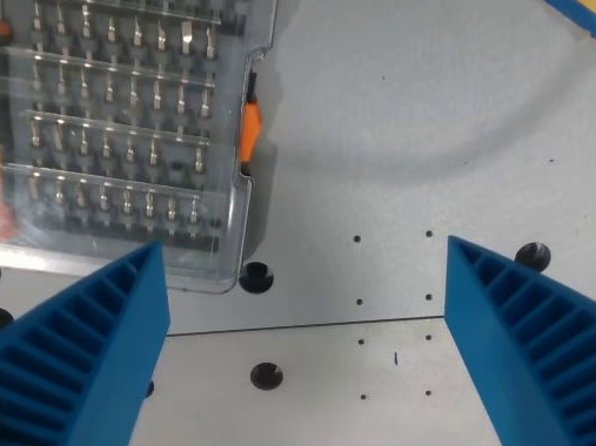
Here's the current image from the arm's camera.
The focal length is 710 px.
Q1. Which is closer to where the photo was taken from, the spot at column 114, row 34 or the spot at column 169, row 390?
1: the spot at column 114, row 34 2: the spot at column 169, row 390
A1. 1

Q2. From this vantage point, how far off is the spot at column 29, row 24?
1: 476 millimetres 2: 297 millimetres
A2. 2

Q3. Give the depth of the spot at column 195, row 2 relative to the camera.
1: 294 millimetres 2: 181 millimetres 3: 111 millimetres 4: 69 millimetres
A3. 1

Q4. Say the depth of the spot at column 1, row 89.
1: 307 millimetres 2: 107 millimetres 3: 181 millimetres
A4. 1

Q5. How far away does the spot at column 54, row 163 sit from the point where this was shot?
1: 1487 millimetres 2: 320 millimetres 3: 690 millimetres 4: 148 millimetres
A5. 2

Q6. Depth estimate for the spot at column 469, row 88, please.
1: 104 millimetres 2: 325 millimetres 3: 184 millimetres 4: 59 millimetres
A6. 2

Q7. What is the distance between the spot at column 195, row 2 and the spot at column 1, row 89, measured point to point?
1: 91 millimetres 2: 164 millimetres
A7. 1

